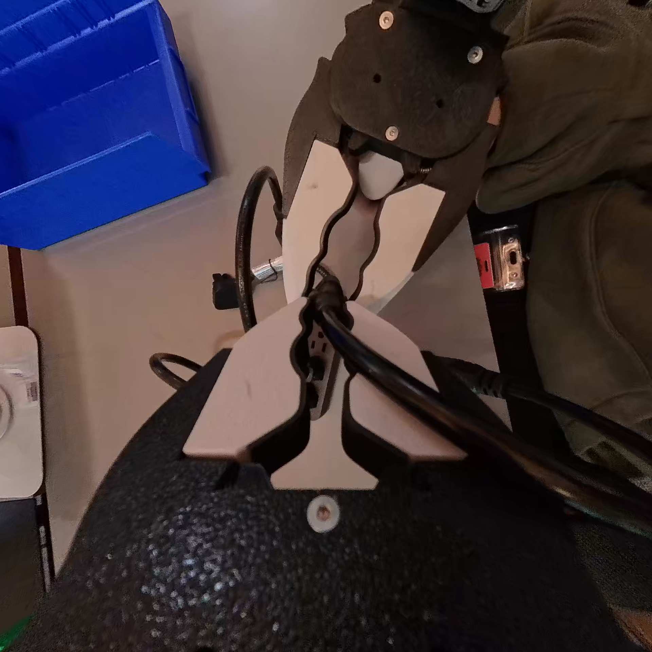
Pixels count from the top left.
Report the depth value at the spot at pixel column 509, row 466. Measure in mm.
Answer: It's roughly 60 mm from the lens.
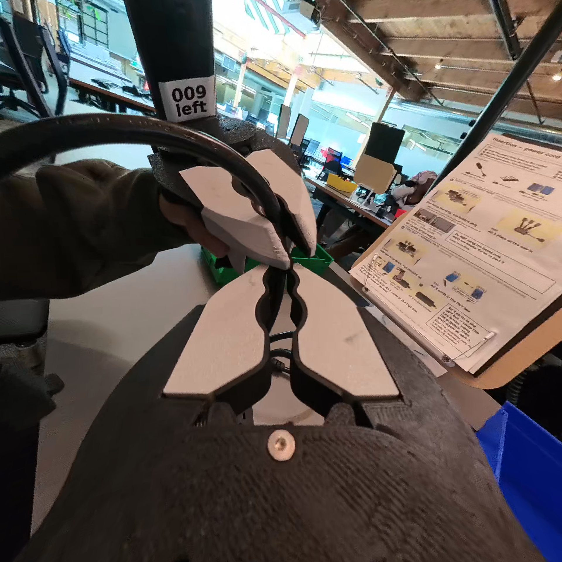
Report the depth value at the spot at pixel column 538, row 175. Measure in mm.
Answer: It's roughly 452 mm from the lens.
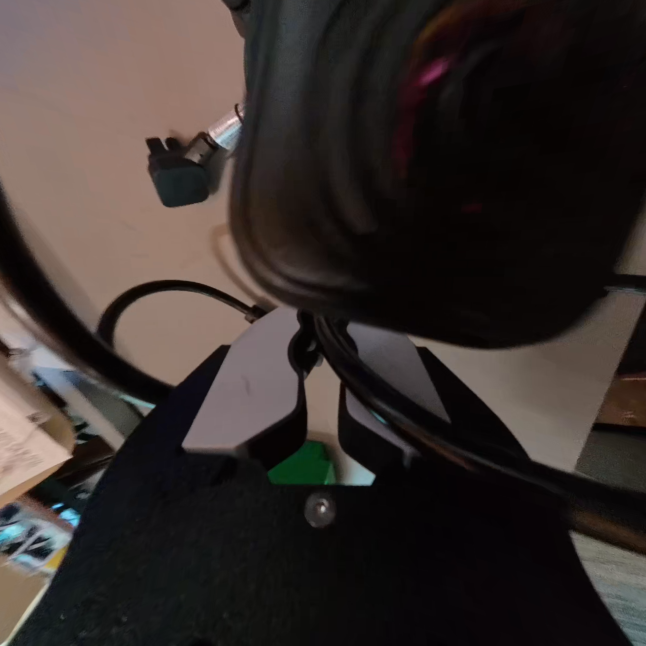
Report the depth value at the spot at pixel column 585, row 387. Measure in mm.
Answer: It's roughly 224 mm from the lens.
